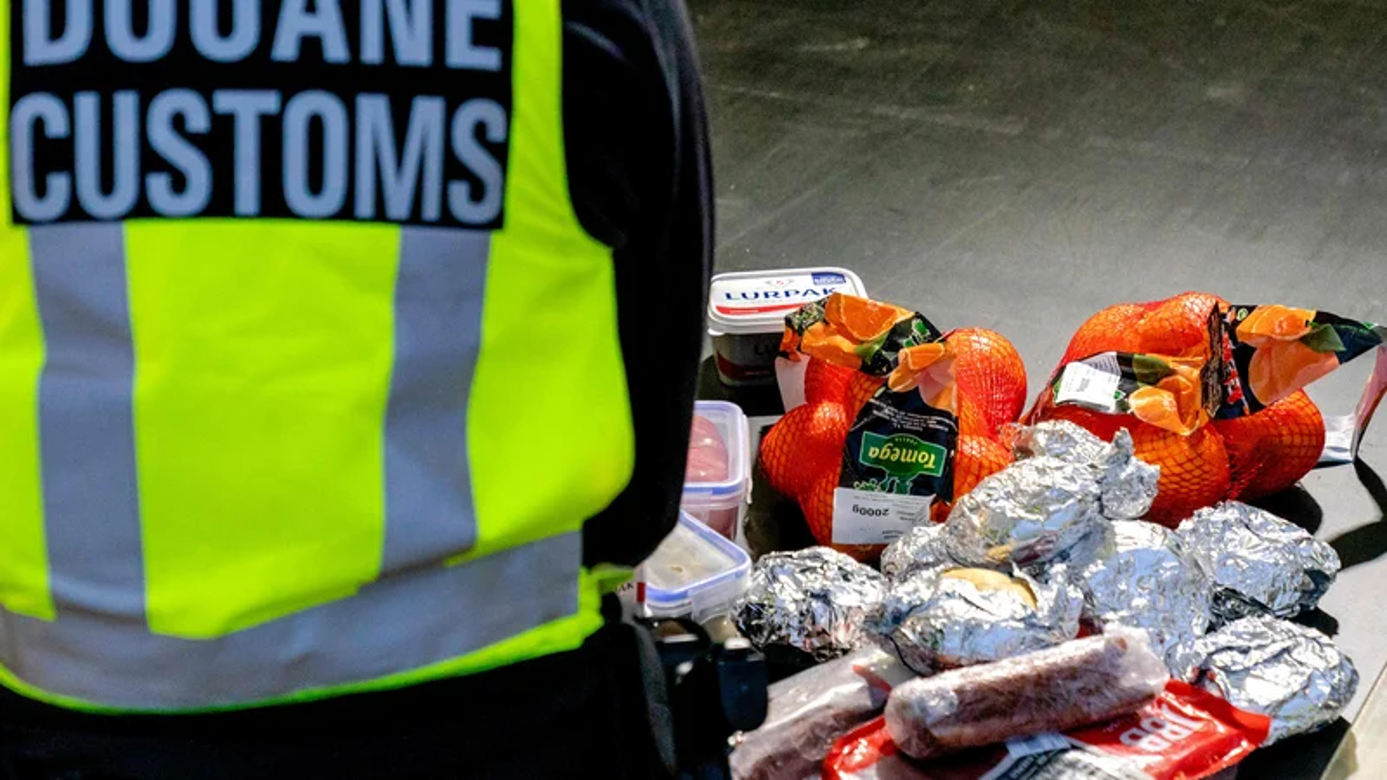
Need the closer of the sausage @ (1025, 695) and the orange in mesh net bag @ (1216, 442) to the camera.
the sausage

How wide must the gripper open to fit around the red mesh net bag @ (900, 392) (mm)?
199 millimeters

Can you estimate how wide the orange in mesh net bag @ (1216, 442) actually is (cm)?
17.3 centimeters

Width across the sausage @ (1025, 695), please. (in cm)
5.5 centimeters

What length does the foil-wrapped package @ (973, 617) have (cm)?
15.4 centimeters

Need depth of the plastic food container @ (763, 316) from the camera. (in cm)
205.5 centimeters

